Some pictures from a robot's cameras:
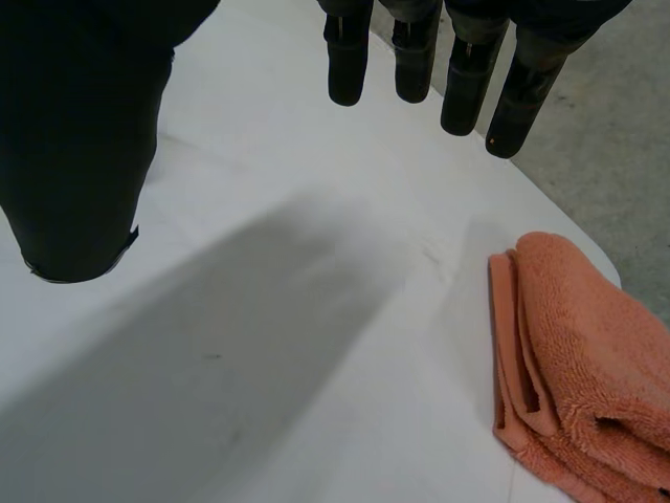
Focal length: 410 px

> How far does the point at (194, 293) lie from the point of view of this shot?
19.3 cm
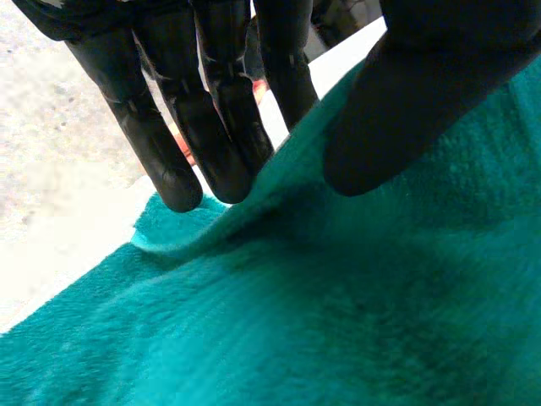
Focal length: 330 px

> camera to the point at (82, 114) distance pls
81.7 cm
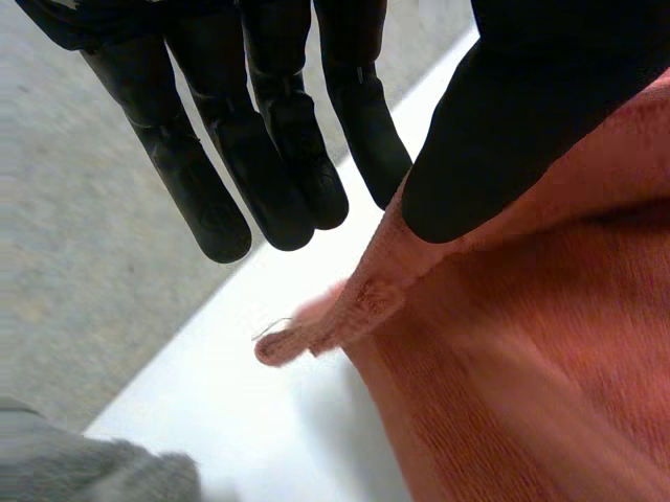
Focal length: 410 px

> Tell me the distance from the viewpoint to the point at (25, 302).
46.6 cm
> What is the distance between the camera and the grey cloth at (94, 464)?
19.1 cm
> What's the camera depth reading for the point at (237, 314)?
45.1 cm
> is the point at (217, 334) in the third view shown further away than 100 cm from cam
No
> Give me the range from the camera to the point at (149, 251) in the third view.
52.3 cm
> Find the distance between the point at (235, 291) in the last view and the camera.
51.4 cm
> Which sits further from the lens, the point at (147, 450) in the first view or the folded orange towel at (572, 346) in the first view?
The folded orange towel at (572, 346) in the first view
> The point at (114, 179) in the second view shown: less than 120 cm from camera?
Yes
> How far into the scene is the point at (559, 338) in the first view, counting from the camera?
25.7 cm
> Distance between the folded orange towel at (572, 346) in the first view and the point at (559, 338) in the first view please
1.0 cm
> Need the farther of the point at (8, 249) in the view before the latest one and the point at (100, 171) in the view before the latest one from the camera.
The point at (100, 171) in the view before the latest one
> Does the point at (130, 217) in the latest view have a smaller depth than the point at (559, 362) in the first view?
No
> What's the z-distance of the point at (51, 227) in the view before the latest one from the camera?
68.2 cm
